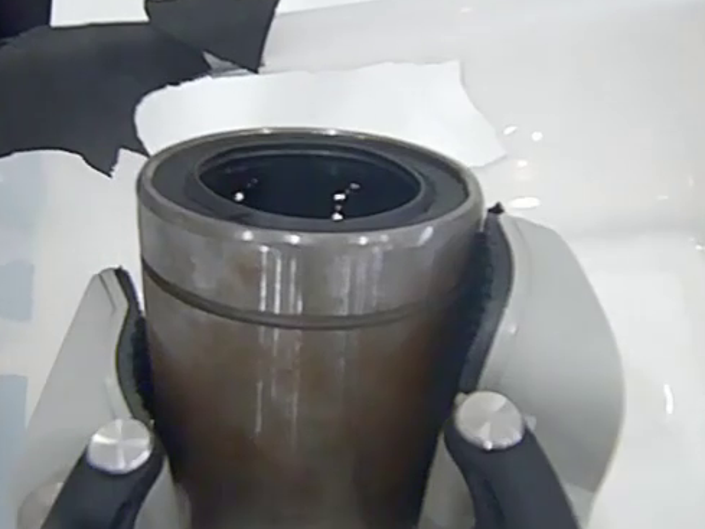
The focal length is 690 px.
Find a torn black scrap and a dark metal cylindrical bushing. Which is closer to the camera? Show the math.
Torn black scrap: pixel (41, 90), depth ~ 12.4 cm
Dark metal cylindrical bushing: pixel (303, 264), depth ~ 8.4 cm
Depths: 8.4 < 12.4
Closer: dark metal cylindrical bushing
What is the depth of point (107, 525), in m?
0.078
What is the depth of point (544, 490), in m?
0.079
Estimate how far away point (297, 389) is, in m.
0.092
